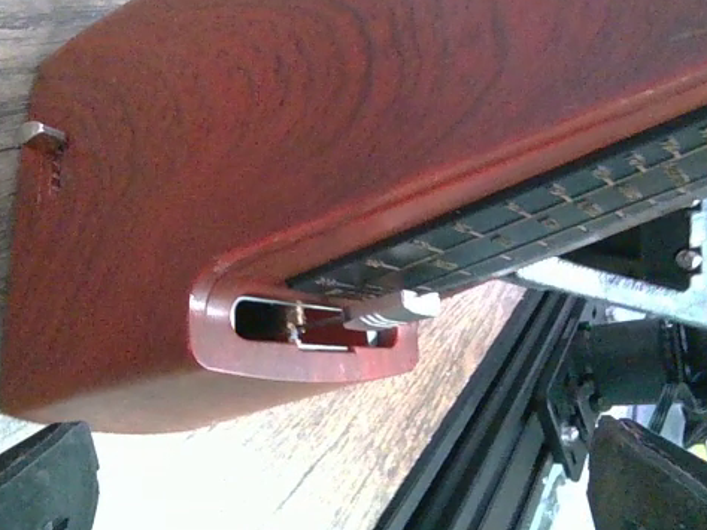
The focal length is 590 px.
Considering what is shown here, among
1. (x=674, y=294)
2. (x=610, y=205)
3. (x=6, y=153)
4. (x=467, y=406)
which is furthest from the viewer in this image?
(x=467, y=406)

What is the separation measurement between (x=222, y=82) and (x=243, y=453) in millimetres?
128

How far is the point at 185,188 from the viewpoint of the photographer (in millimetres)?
112

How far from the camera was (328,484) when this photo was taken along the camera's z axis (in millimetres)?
224

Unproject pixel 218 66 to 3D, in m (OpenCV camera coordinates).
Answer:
(-0.027, -0.039, 0.113)

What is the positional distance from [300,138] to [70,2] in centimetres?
12.1

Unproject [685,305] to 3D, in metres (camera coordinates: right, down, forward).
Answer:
(0.110, 0.013, 0.195)

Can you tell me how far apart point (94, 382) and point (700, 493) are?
10.6 centimetres

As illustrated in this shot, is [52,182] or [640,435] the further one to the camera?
[52,182]

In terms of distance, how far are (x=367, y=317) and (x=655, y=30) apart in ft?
0.239

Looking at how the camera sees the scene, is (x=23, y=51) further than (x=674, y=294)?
No

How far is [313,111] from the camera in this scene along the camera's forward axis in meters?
0.099

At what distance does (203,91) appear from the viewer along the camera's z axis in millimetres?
114

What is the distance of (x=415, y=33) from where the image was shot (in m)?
0.092

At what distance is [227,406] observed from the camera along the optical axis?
140mm

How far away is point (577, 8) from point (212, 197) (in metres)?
0.068

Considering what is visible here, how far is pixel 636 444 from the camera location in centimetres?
8.3

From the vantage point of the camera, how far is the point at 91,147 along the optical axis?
0.428 ft

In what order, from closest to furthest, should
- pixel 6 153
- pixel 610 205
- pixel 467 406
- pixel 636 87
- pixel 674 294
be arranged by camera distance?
pixel 636 87 < pixel 610 205 < pixel 6 153 < pixel 674 294 < pixel 467 406

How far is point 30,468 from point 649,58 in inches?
3.78

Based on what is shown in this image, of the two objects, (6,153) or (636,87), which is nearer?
(636,87)

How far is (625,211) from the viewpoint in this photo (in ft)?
0.321

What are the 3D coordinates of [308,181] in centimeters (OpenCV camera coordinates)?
(-0.8, -1.4, 9.8)
